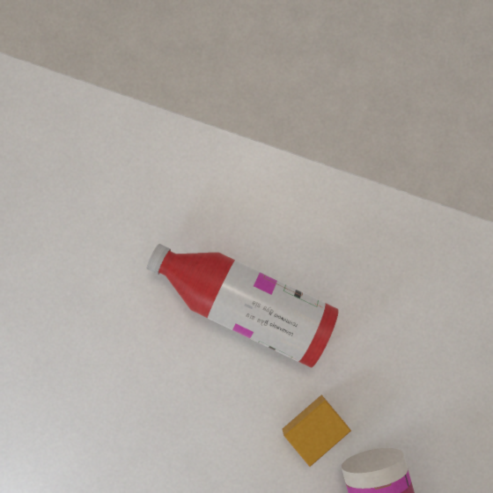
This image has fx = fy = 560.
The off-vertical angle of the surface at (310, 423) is 89°.
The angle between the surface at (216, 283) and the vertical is 85°.
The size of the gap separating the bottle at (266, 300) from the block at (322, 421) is 3.7 cm.
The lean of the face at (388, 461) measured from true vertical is 1°.
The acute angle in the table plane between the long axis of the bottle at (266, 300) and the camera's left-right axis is 25°.
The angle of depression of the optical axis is 85°.
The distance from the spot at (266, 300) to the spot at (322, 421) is 14.2 cm.
